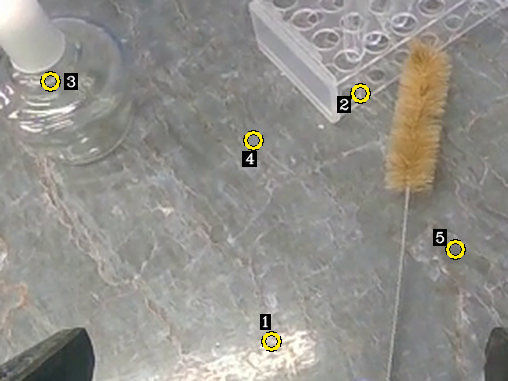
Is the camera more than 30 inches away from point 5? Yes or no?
No.
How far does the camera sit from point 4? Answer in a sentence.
Its depth is about 15.6 inches.
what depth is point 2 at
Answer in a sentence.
That's 15.1 inches.
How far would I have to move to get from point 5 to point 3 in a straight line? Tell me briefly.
8.6 inches or so.
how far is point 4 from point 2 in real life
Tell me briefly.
Just about 2.5 inches.
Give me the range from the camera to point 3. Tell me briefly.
14.4 inches, roughly.
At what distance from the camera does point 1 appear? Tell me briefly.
13.1 inches, roughly.
